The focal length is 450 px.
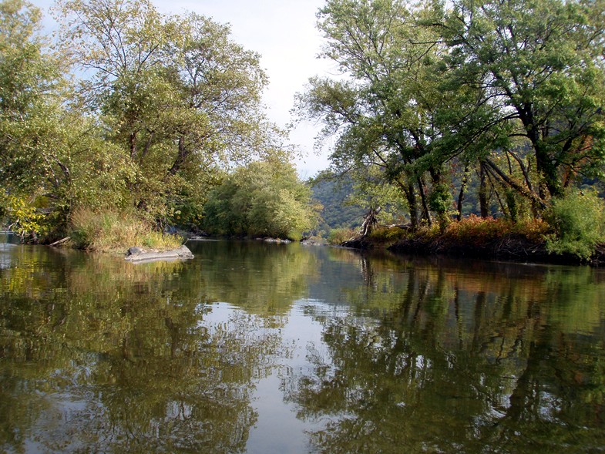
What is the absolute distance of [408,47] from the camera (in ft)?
85.0

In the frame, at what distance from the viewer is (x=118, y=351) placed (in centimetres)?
416

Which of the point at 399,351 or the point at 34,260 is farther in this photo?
the point at 34,260

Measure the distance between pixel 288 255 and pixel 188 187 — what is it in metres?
6.25

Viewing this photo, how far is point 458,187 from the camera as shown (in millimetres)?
34875

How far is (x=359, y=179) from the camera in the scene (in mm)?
32656

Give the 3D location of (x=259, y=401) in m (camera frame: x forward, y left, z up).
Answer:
(3.28, 0.31, -1.26)

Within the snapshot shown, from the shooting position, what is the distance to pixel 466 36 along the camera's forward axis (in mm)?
21625

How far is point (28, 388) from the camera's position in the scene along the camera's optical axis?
3.23 m

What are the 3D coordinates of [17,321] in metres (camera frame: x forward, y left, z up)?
(5.20, 3.26, -1.08)

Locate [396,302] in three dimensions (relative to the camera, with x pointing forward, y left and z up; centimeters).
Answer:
(789, -163, -131)

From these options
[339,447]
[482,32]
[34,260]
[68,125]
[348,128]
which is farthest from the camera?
[348,128]

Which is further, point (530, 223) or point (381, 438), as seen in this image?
point (530, 223)

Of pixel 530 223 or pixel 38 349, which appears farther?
pixel 530 223

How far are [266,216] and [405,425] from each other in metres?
56.1

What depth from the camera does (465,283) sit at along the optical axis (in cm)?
1127

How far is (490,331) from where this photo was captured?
573 cm

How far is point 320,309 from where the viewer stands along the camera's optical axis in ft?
23.4

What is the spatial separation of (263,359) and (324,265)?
43.1 ft

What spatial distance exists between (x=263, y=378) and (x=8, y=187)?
49.2ft

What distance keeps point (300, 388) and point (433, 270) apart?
12.4 metres

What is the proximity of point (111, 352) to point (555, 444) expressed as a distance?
11.6ft

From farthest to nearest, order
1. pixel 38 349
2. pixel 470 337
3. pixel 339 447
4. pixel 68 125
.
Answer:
pixel 68 125 > pixel 470 337 > pixel 38 349 > pixel 339 447
